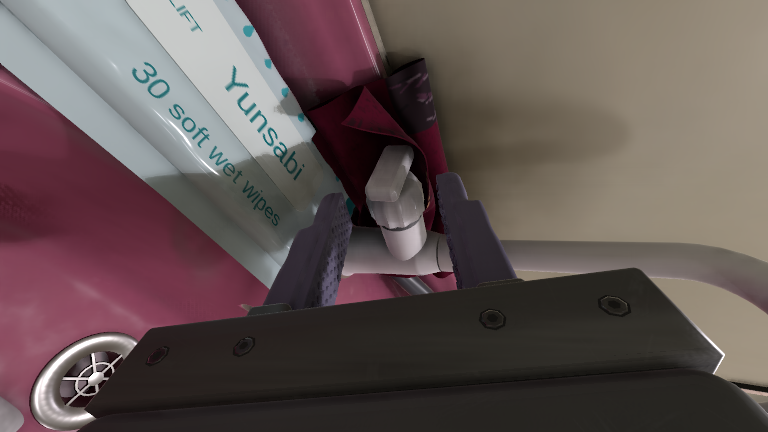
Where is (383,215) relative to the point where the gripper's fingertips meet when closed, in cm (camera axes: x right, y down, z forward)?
(-0.4, 0.7, 0.1)

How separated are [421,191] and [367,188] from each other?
0.105 feet

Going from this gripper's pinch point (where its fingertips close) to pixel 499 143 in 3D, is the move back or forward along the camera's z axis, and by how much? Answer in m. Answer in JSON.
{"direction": "forward", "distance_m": 0.030}

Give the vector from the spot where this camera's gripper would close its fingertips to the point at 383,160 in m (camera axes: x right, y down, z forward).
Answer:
(-0.004, -0.020, 0.002)

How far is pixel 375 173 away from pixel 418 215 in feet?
0.10

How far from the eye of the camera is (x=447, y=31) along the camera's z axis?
14.6 cm

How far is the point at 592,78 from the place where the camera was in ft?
0.47

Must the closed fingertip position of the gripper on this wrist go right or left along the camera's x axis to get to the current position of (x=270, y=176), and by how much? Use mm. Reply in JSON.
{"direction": "left", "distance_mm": 55}

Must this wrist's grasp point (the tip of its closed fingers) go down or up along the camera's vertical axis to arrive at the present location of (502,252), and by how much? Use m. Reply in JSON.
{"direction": "down", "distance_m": 0.018}

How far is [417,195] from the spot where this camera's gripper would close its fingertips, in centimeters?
1.3

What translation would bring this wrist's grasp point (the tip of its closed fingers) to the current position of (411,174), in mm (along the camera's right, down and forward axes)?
(10, -13, 2)

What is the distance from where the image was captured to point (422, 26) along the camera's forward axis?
148 millimetres

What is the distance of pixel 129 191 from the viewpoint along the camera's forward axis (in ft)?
0.41

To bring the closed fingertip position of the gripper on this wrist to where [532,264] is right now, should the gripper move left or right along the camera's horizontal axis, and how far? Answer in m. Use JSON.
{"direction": "right", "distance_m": 0.072}

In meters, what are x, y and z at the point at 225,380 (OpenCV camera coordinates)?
(-0.030, 0.031, 0.058)

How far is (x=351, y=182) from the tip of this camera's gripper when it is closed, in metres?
0.05

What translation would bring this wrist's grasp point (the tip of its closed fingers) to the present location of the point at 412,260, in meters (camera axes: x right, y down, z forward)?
(0.013, 0.034, 0.028)

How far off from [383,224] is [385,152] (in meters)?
0.04

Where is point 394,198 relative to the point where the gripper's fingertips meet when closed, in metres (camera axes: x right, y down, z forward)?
(0.001, -0.001, -0.011)

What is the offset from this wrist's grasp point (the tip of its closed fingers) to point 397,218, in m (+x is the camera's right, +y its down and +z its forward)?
(0.003, 0.009, 0.001)
